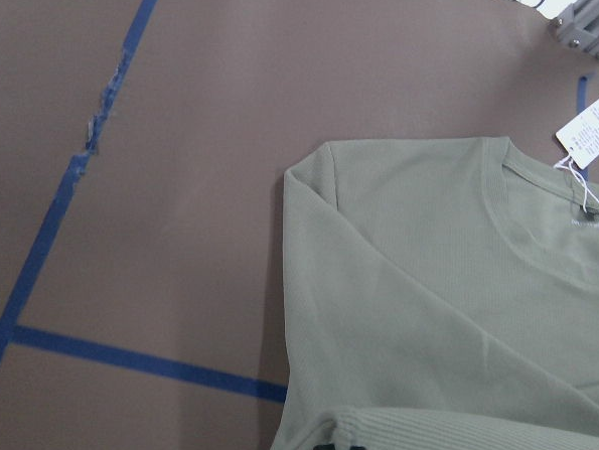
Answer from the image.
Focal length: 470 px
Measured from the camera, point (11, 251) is 0.280 metres away.
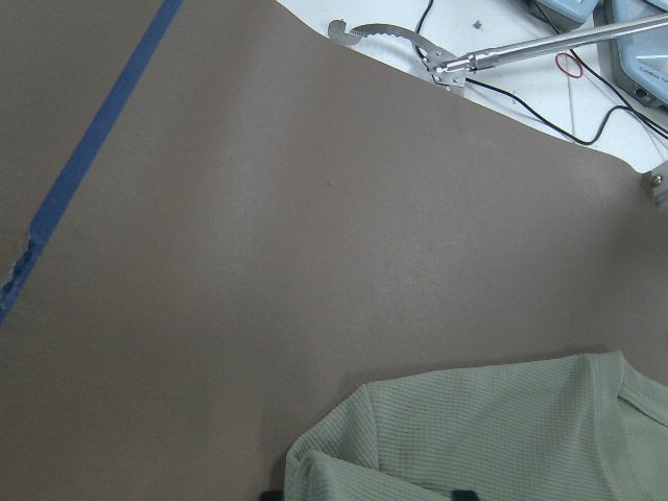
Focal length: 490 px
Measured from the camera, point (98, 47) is 0.266 metres away.
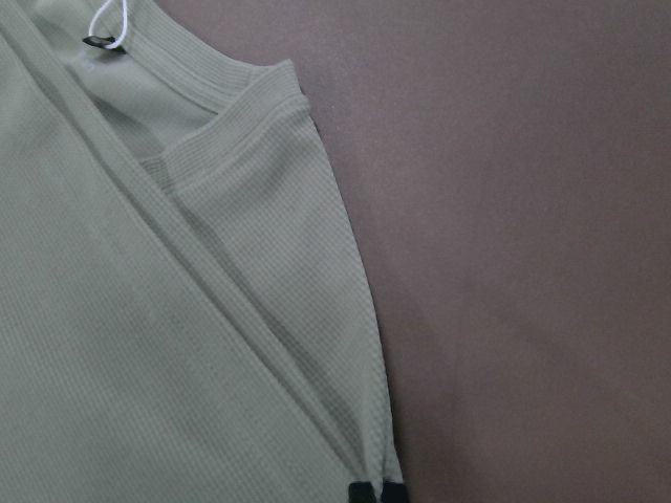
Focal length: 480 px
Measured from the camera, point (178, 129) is 0.210 metres away.
